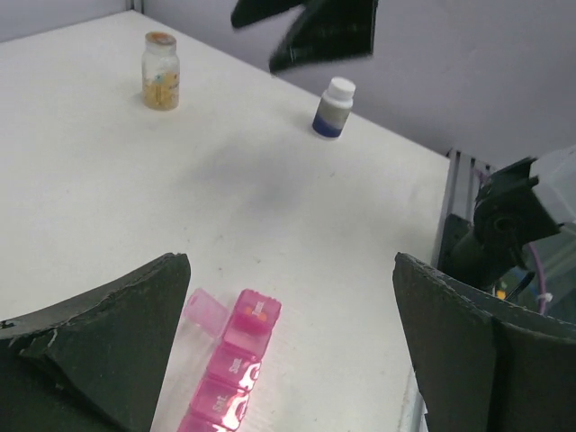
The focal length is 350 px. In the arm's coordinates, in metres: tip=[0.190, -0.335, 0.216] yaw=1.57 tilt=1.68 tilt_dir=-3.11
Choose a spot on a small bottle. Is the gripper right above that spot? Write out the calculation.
Small bottle: pixel (337, 101)
Where the gripper would land: (233, 400)
Gap right in the image ≈ 0.094 m
Gap up in the image ≈ 0.409 m
Image right, in the arm's axes = (cos(yaw), sin(yaw)) = (cos(1.57), sin(1.57)) = (0.001, 1.000)
Image up, in the arm's axes = (-sin(yaw), cos(yaw)) = (-1.000, 0.001)
Move = gap right * image right + gap up * image up = 0.094 * (0.001, 1.000) + 0.409 * (-1.000, 0.001) = (-0.409, 0.094) m
New position = tip + move = (0.190, -0.335) + (-0.409, 0.094) = (-0.219, -0.241) m
Length of the move = sqrt((-0.409)^2 + 0.094^2) = 0.420 m
Lined up (within 0.02 m)? 0.420 >= 0.02, so no
